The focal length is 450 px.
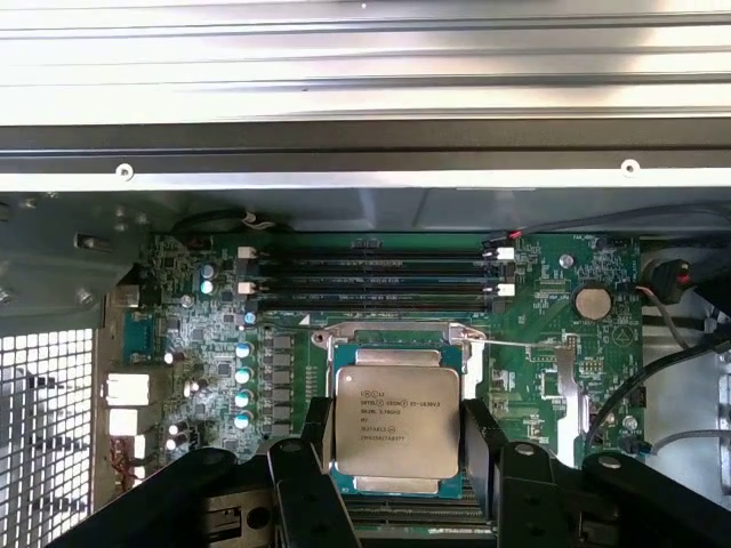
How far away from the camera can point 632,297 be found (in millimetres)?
266

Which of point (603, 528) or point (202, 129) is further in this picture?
point (202, 129)

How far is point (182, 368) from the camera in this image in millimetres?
276

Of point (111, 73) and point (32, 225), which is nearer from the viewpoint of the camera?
point (32, 225)

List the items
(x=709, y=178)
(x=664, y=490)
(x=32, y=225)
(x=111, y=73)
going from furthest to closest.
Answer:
(x=111, y=73) → (x=32, y=225) → (x=709, y=178) → (x=664, y=490)

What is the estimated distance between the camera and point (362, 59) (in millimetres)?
299

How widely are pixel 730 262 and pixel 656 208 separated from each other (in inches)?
4.36

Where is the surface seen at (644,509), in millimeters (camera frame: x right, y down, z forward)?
(53, 44, 85)

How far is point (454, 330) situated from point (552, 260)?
7.2 cm

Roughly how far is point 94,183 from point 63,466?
0.253 metres

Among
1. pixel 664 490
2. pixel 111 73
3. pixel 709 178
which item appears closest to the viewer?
pixel 664 490

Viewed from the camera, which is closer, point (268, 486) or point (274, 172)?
point (268, 486)

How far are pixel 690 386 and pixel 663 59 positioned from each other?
0.207 metres

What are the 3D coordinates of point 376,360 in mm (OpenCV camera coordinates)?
(4, 27, 147)

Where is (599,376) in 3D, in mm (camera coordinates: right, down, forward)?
(138, 57, 264)

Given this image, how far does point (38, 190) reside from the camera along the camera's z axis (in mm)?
126

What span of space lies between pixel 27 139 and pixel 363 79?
0.217m

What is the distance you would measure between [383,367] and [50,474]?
27.7cm

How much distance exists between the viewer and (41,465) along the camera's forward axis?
29.2 centimetres

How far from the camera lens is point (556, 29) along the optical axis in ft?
0.955

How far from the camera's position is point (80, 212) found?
0.186 m

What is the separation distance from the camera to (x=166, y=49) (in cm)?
30.5

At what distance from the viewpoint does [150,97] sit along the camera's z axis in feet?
0.984
